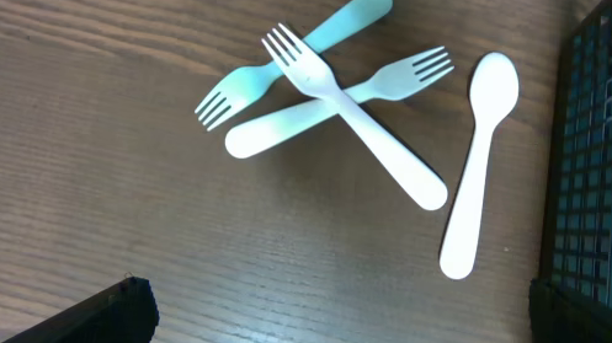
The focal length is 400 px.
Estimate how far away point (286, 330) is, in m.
0.252
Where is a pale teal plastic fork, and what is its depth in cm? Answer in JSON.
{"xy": [245, 84], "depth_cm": 26.8}
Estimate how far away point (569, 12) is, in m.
0.295
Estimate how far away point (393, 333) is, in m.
0.255
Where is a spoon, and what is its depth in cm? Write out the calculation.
Location: (495, 80)
Edge pixels: (457, 278), (502, 54)
Size in the image = √((502 - 457)² + (278 - 54)²) = 228 px
Real size ≈ 15.9 cm
Distance = focal length × real size / size in the image = 400 × 15.9 / 228 = 27.9 cm
